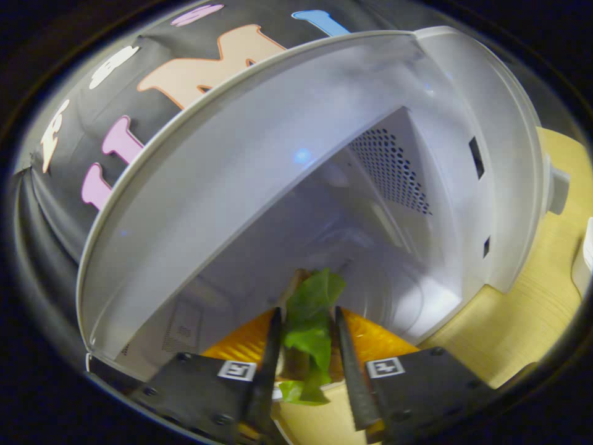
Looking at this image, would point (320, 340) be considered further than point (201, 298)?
No

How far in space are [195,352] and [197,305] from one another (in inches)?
4.13

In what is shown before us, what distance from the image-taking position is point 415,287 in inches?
6.49

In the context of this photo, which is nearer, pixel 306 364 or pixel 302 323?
pixel 306 364

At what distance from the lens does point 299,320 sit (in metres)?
0.11

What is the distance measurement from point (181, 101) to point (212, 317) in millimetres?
493

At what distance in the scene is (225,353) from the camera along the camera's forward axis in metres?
0.07

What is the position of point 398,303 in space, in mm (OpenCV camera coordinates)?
(102, 92, 165)

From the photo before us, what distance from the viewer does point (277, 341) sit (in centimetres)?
8.9

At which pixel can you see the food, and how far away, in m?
[311, 322], 0.104 m

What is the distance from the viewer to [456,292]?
0.12 m

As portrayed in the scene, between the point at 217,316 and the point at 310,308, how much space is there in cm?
23.9

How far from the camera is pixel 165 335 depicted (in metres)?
0.16

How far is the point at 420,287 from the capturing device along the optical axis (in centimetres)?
16.0

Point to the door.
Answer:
(109, 376)

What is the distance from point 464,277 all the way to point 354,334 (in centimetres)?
10.4

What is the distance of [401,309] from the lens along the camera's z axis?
156 mm

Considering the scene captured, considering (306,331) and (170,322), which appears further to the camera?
(170,322)

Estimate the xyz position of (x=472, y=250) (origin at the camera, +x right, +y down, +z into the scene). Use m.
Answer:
(0.110, 0.019, 0.086)
